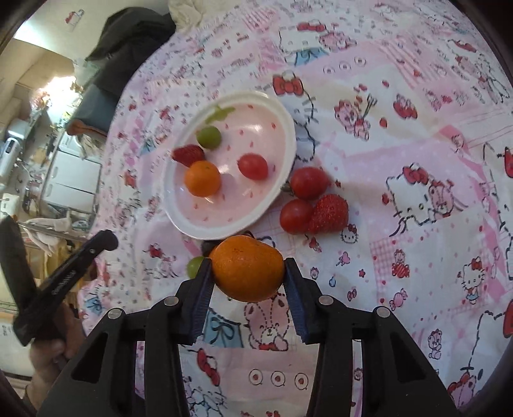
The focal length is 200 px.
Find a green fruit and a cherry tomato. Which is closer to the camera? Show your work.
Green fruit: pixel (209, 136), depth ≈ 25.2 cm
Cherry tomato: pixel (296, 213), depth ≈ 15.9 cm
Comparison: 15.9 < 25.2
Closer to the camera: cherry tomato
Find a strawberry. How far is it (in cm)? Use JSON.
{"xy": [330, 216], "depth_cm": 14.4}
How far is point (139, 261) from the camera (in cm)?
27.9
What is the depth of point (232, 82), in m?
0.26
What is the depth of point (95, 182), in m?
2.05
